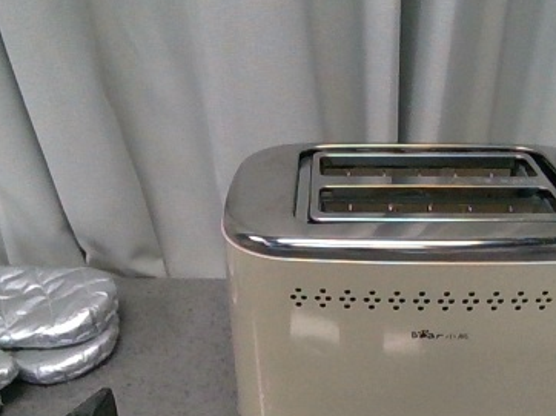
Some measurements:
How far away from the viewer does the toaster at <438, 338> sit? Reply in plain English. The toaster at <438, 338> has a depth from the camera of 335 millimetres.
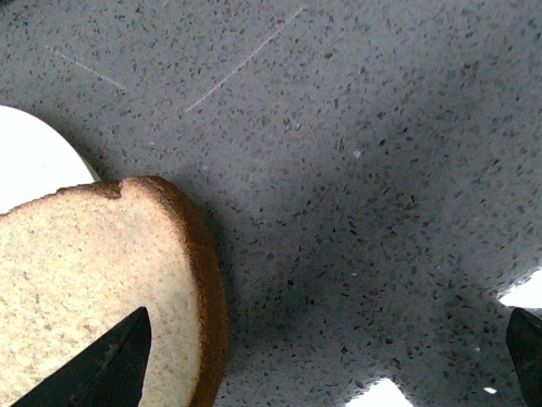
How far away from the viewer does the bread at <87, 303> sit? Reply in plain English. The bread at <87, 303> has a depth from the camera of 159 millimetres.
